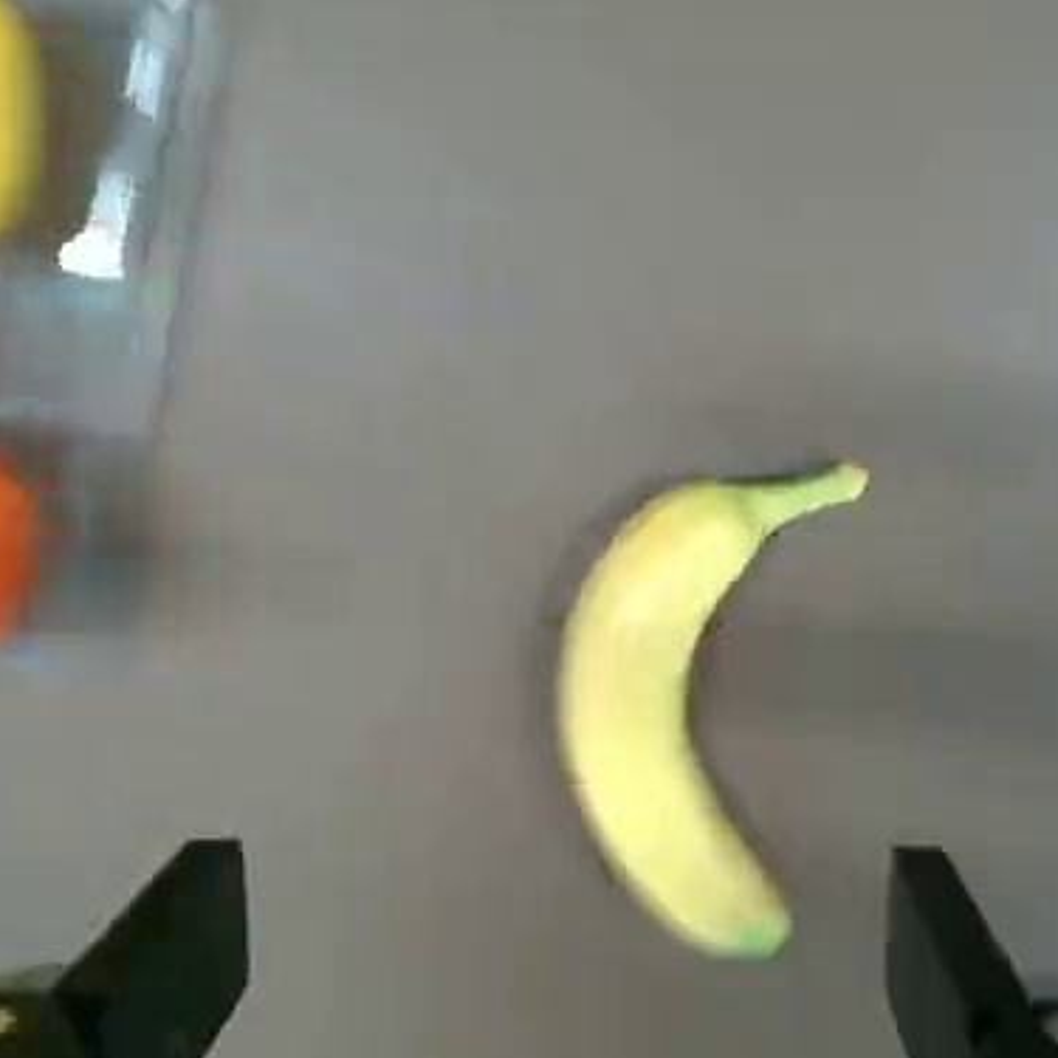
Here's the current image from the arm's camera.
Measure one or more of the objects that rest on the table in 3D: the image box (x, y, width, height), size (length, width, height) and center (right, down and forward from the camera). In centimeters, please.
1. yellow banana: [559, 466, 310, 490]; [16.7, 8.8, 2.1]; [5.3, 5.9, 35.9] cm

